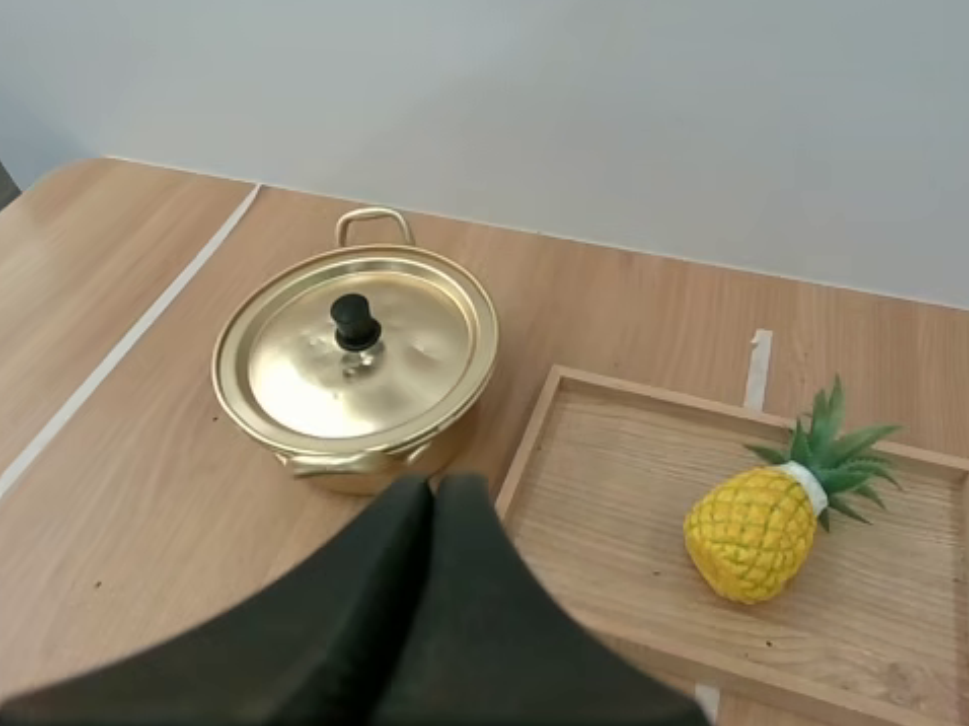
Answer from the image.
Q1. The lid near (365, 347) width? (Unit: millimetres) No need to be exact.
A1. about 163mm

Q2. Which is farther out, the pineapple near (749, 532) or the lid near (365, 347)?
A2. the lid

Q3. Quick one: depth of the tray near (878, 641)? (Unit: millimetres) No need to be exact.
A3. about 395mm

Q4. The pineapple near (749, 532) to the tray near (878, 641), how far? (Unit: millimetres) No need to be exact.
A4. about 94mm

